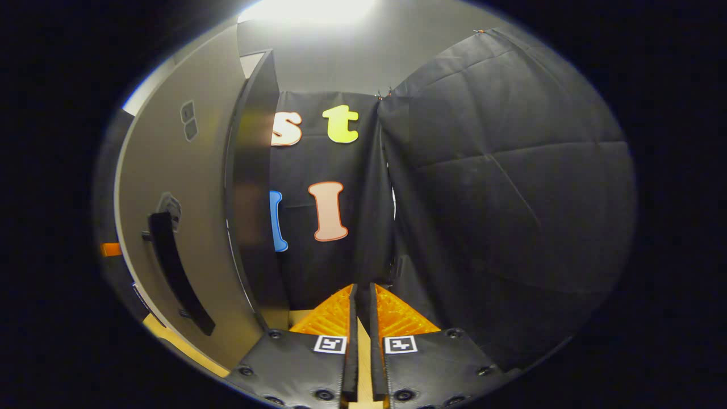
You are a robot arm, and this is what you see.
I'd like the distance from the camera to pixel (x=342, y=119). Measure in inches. About 35.5 in.
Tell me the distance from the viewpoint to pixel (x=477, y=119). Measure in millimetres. About 390 mm.
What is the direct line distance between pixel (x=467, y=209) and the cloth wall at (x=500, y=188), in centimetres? About 14.5 cm.
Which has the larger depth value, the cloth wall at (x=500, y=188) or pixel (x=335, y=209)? Pixel (x=335, y=209).
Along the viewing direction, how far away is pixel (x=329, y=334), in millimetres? About 76 mm.
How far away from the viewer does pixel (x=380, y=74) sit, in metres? About 0.985 m.
